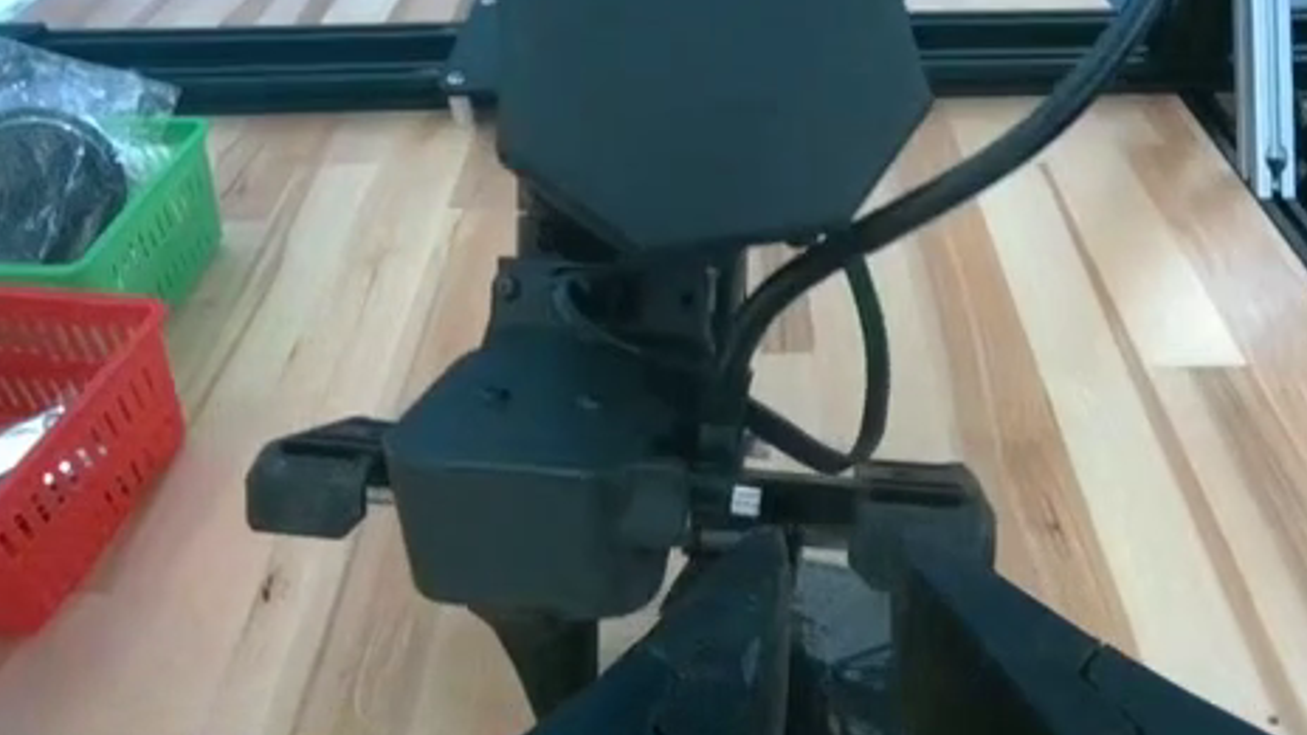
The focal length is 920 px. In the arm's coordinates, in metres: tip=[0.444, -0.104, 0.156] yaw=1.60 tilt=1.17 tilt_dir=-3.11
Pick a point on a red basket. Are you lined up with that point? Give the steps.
Red basket: at (1, 353)
Where the gripper would land if lowered straight down: below the image
Gap right in the image ≈ -0.296 m
Gap up in the image ≈ 0.191 m
Image right, in the arm's axes = (cos(yaw), sin(yaw)) = (cos(1.60), sin(1.60)) = (-0.029, 1.000)
Image up, in the arm's axes = (-sin(yaw), cos(yaw)) = (-1.000, -0.029)
Move = gap right × image right + gap up × image up = -0.296 × (-0.029, 1.000) + 0.191 × (-1.000, -0.029) = (-0.182, -0.302) m
New position = tip + move = (0.444, -0.104) + (-0.182, -0.302) = (0.262, -0.406) m
Length of the move = √((-0.182)² + (-0.302)²) = 0.353 m
Lined up (within 0.02 m)? 0.353 ≥ 0.02, so no
